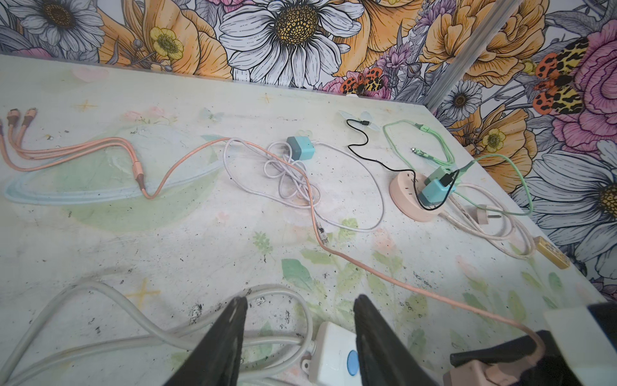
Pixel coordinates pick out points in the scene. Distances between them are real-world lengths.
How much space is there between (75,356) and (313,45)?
642 mm

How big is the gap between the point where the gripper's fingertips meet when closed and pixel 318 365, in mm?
167

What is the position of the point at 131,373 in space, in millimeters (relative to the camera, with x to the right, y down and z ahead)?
(-152, 158, 195)

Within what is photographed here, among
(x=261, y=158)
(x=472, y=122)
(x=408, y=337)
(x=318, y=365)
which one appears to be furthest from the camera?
(x=472, y=122)

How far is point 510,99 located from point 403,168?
0.419 metres

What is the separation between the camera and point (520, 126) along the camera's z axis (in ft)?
1.956

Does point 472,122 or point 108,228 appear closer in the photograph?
point 108,228

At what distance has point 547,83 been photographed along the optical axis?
0.544m

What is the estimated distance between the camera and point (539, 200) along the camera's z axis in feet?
1.863

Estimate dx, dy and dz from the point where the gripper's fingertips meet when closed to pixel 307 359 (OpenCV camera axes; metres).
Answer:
(0.008, 0.127, 0.144)

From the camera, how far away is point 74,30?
0.414 m

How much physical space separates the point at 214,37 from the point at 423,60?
0.619 meters

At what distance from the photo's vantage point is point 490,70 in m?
0.651

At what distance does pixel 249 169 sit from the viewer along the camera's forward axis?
37.5 centimetres

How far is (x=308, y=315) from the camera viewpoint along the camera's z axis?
0.845 ft

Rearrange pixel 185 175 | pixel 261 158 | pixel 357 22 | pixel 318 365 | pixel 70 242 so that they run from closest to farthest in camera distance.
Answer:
pixel 318 365
pixel 70 242
pixel 185 175
pixel 261 158
pixel 357 22

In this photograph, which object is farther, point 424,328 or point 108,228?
point 424,328

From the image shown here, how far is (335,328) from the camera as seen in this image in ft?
0.771

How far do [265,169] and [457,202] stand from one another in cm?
40.3

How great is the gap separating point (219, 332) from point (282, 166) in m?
0.329

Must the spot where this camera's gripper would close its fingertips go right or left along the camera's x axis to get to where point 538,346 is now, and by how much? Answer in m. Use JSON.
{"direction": "right", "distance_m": 0.188}

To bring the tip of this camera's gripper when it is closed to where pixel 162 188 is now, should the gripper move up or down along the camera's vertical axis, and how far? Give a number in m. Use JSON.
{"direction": "up", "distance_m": 0.047}

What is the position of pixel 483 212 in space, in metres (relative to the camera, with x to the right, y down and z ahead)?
(0.373, 0.050, 0.443)

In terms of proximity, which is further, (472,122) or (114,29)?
(472,122)

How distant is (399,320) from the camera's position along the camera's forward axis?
0.951ft

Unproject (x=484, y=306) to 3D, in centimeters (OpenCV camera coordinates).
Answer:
(28.8, 17.7, 34.0)

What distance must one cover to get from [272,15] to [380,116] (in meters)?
0.369
